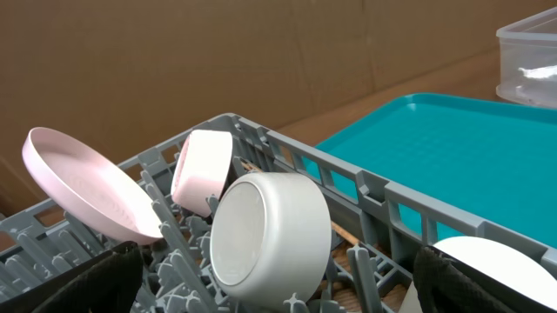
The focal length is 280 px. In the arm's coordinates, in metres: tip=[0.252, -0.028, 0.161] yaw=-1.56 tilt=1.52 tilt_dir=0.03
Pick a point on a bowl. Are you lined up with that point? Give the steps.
Bowl: at (271, 239)
Going straight down, the gripper lands: below the image
Gap right in the image ~ -0.023 m
Gap up in the image ~ 0.071 m
Image right, in the arm's axes = (cos(yaw), sin(yaw)) = (cos(-1.56), sin(-1.56)) = (0.011, -1.000)
Image up, in the arm's axes = (-sin(yaw), cos(yaw)) = (1.000, 0.011)
Move = gap right * image right + gap up * image up = -0.023 * (0.011, -1.000) + 0.071 * (1.000, 0.011) = (0.071, 0.024) m
New position = tip + move = (0.252, -0.028) + (0.071, 0.024) = (0.323, -0.004) m
Distance to move = sqrt(0.071**2 + 0.024**2) = 0.075 m
Lined up (within 0.02 m)? 0.075 >= 0.02, so no
